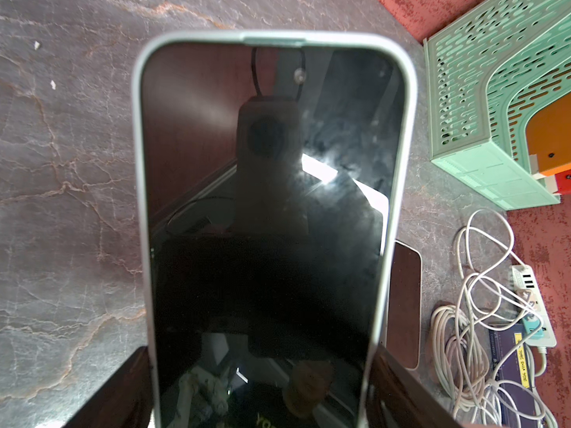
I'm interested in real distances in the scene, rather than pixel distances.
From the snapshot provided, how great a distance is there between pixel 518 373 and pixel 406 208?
38.7cm

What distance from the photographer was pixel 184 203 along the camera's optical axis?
0.245 ft

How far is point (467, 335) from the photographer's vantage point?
1.516ft

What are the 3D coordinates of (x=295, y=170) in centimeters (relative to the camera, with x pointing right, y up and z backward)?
(0.2, 1.2, -7.5)

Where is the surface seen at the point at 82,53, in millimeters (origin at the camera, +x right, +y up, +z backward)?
(-165, 123, -195)

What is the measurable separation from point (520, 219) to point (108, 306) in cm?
88.2

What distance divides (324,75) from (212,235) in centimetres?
5.2

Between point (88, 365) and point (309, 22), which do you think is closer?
point (88, 365)

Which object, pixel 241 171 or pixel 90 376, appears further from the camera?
pixel 90 376

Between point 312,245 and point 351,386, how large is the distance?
46 millimetres

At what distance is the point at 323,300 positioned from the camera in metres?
0.084

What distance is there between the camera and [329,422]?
9.1 centimetres

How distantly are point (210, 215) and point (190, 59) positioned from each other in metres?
0.040

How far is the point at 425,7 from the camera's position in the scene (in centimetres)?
53.4

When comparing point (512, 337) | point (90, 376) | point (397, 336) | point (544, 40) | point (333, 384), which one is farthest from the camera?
point (512, 337)

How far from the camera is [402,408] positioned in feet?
0.237

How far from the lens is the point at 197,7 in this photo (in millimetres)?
265

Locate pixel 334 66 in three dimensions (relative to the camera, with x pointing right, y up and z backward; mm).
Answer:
(12, 36, -69)

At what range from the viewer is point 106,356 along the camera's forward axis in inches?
6.94

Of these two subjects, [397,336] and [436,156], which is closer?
[397,336]

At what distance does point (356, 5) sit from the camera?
44.6 centimetres

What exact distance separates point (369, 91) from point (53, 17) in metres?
0.262

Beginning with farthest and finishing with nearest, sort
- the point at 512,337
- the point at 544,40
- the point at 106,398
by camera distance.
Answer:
the point at 512,337
the point at 544,40
the point at 106,398
